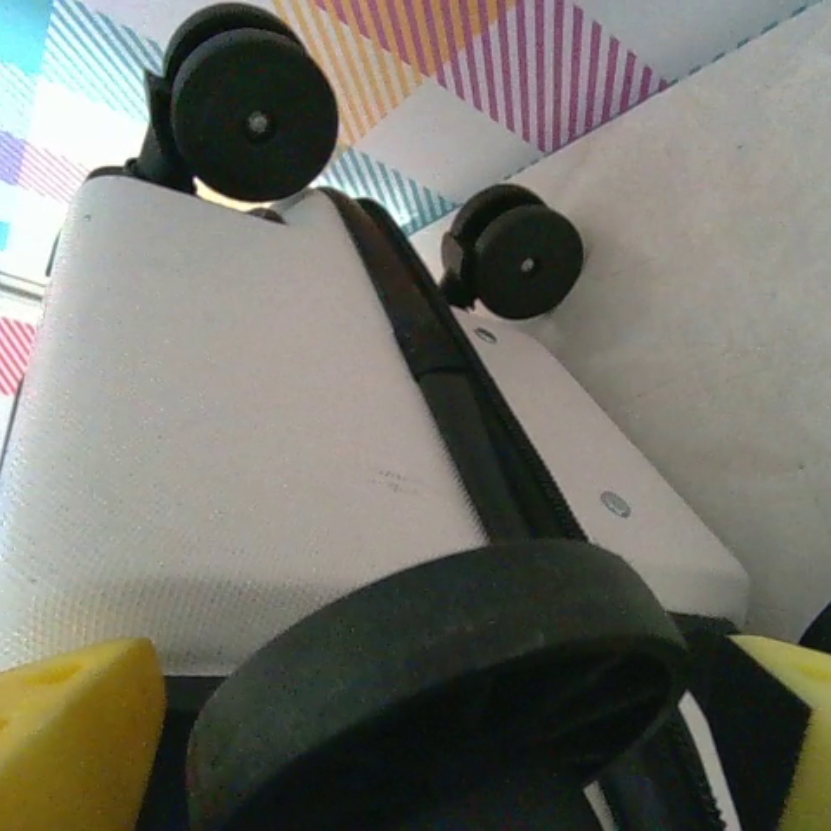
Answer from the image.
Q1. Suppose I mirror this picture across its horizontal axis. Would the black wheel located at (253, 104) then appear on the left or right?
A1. left

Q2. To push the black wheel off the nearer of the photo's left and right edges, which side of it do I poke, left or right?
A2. right

